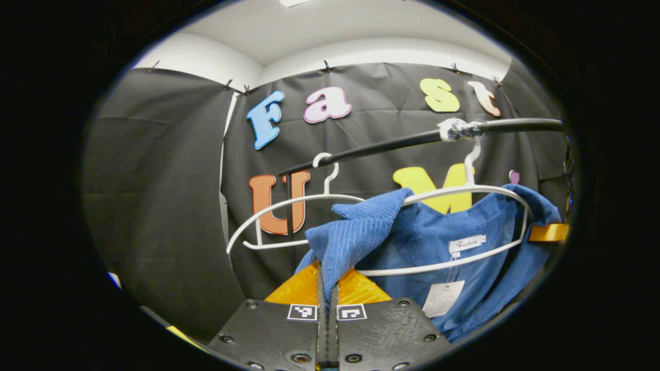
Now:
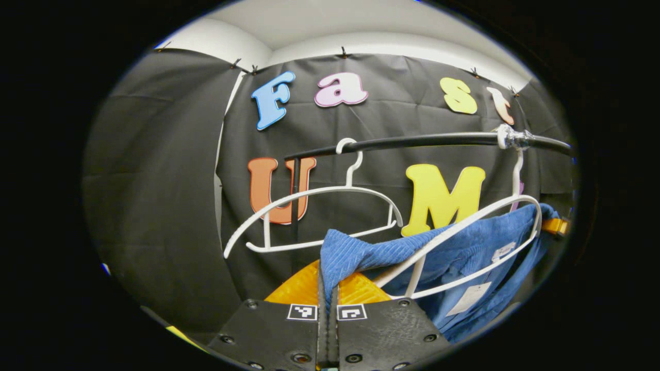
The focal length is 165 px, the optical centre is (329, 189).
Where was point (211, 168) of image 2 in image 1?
[216, 187]
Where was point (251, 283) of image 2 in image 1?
[259, 291]
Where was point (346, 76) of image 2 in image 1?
[330, 90]
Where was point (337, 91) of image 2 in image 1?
[323, 107]
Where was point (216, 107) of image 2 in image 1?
[215, 129]
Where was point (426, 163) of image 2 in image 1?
[412, 165]
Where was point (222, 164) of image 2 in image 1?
[225, 183]
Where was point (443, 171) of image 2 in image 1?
[429, 171]
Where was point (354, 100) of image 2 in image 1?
[339, 113]
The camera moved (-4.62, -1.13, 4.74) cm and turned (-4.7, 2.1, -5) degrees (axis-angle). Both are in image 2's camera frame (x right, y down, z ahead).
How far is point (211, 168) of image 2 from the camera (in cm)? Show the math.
In image 1: (216, 187)
Lens distortion: too large to triangulate
Estimated depth ≈ 57.2 cm
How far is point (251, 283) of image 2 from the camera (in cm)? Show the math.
In image 1: (259, 291)
Lens distortion: too large to triangulate
Estimated depth ≈ 64.2 cm
